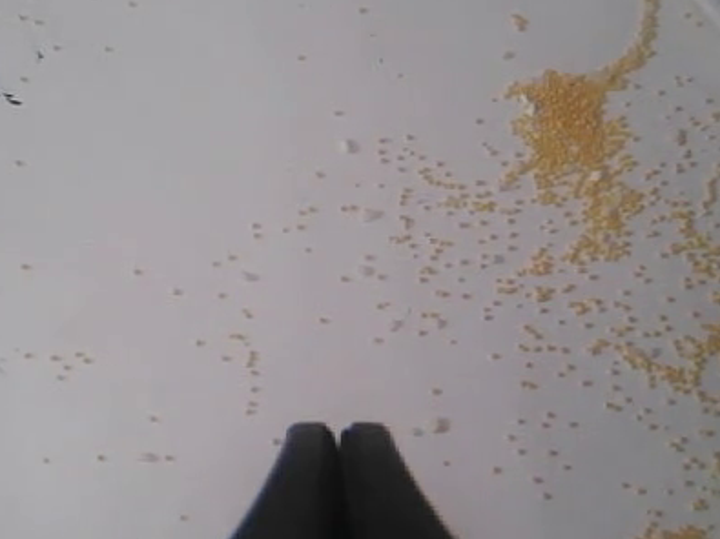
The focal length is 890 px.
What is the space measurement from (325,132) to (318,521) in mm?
184

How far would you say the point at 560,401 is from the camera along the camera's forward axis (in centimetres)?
25.1

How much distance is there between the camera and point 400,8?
268 millimetres

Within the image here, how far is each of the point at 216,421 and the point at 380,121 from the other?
3.88 inches

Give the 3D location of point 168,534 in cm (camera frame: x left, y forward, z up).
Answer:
(5.3, 24.7, -7.3)

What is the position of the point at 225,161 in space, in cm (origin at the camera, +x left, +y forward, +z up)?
(4.0, 26.1, 3.2)

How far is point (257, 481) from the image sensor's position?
0.249 m

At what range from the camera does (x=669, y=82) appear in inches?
10.41

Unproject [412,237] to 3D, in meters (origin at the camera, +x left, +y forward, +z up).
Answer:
(-0.015, 0.258, 0.009)

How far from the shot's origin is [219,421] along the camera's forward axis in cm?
25.1

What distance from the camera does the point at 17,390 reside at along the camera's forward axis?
0.825ft

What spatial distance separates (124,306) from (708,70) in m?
0.182

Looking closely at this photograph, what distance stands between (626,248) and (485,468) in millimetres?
74

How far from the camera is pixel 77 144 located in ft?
0.858

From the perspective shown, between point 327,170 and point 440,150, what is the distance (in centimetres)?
3.3

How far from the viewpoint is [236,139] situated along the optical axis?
0.262 meters

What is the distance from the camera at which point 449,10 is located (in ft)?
0.878

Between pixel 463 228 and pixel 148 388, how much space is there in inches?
3.96
